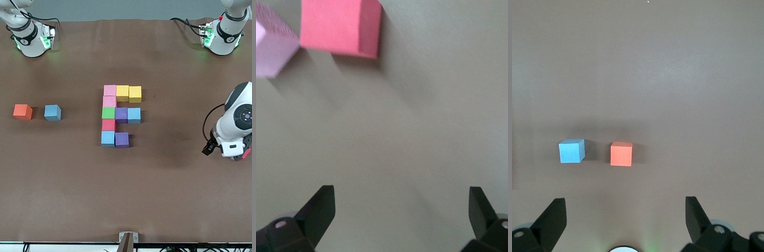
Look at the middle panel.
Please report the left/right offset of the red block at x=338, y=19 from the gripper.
Should be 62 mm left.
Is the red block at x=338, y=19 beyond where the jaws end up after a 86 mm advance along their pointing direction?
no
